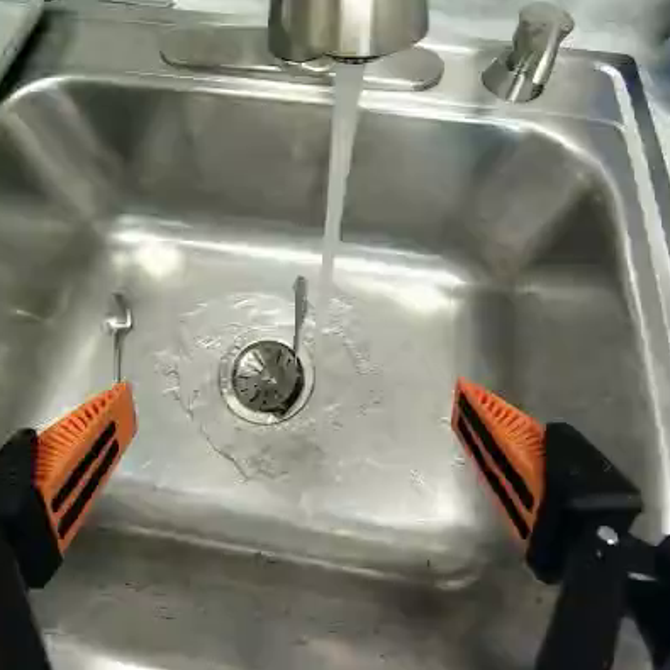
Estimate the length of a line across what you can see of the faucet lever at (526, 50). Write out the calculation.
Actual size ≈ 3.9 cm
Opposite edges: (511, 41), (552, 66)
Size in the image = √((552 − 511)² + (66 − 41)²) = 48 px
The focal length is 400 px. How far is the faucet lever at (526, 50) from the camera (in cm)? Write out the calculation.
Depth = focal length × actual size / size in the image = 400 × 3.9 / 48 = 32.5 cm
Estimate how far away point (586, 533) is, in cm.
10.6
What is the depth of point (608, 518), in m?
0.106
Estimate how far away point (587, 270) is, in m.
0.328
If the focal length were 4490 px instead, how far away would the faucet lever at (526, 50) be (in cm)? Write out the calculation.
Depth = focal length × actual size / size in the image = 4490 × 3.9 / 48 = 364.8 cm
